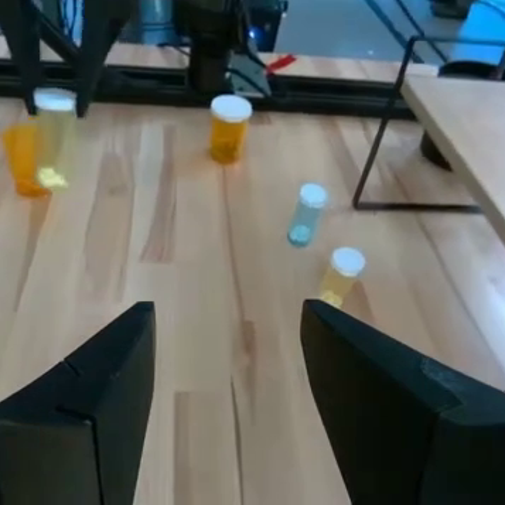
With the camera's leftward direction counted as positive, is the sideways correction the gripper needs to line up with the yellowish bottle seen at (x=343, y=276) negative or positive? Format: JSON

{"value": "negative"}

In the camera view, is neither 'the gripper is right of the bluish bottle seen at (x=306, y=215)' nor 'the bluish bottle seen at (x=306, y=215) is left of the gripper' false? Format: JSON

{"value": "no"}

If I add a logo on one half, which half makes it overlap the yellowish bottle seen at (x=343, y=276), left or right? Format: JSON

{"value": "right"}

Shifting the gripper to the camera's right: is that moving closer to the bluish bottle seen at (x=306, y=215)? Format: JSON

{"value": "yes"}

